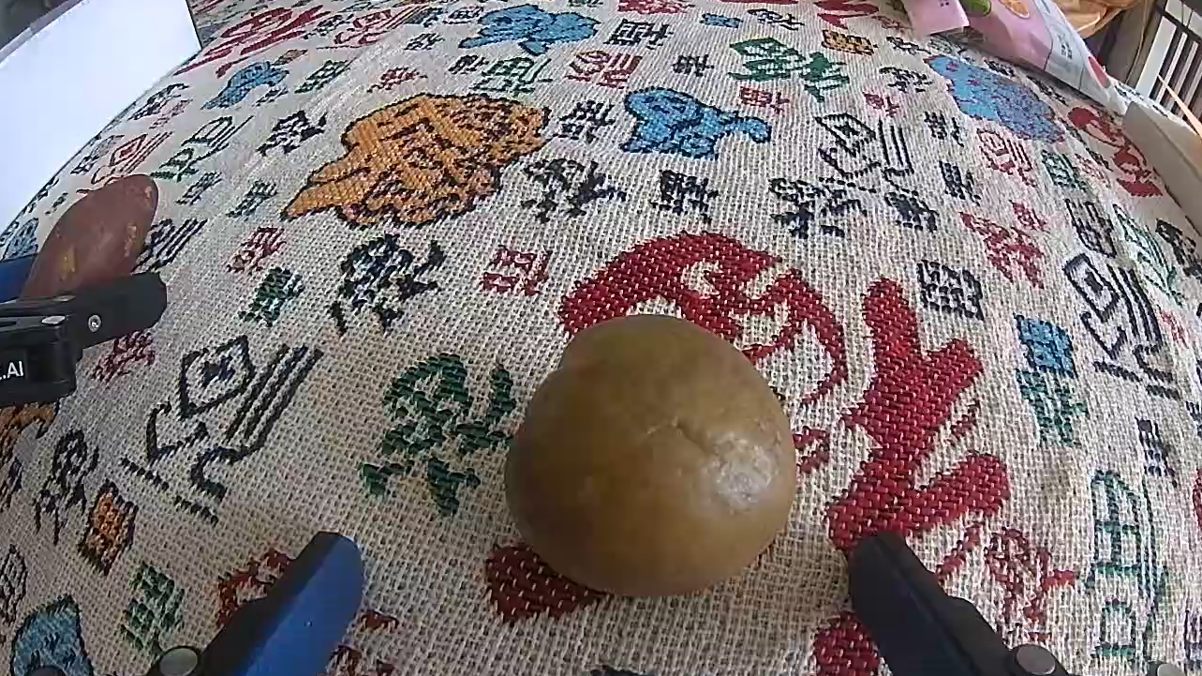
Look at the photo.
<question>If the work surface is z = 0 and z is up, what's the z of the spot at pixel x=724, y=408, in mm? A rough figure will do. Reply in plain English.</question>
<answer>It's 39 mm up.</answer>
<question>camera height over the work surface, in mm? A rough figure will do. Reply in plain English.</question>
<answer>The camera is at 112 mm.</answer>
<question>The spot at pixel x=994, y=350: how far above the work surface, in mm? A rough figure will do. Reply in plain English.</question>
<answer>Its height is 0 mm.</answer>
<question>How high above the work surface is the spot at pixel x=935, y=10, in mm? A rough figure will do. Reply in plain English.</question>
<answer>Its height is 25 mm.</answer>
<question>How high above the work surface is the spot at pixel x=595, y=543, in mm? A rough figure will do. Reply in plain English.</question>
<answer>It's 29 mm up.</answer>
